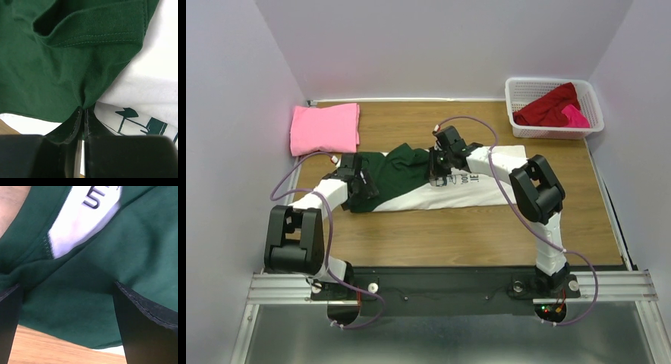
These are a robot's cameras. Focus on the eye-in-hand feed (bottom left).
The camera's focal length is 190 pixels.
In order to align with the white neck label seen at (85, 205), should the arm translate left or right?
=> Hmm, right.
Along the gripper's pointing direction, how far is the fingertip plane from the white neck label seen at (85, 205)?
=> Roughly 29 millimeters.
